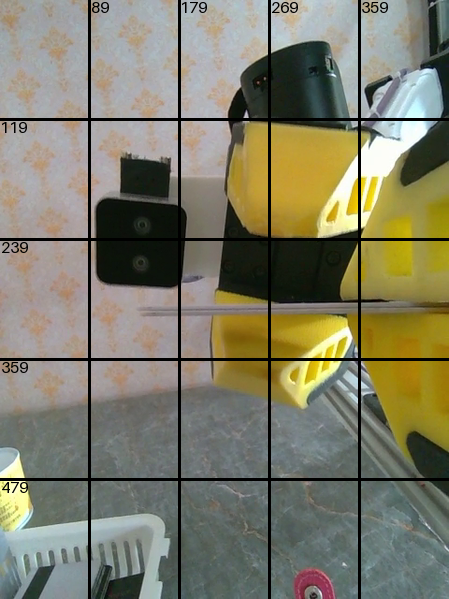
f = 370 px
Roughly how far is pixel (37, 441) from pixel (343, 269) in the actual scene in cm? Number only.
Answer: 55.1
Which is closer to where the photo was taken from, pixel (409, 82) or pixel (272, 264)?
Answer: pixel (272, 264)
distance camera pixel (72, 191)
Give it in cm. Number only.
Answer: 68.8
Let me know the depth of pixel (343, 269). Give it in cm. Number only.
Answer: 15.5
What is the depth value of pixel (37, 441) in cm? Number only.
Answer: 54.0
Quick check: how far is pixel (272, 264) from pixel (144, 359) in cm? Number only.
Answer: 60.9
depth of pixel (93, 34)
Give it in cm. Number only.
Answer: 65.5
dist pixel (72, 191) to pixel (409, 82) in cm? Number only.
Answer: 57.2
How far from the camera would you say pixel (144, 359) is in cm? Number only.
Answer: 73.2
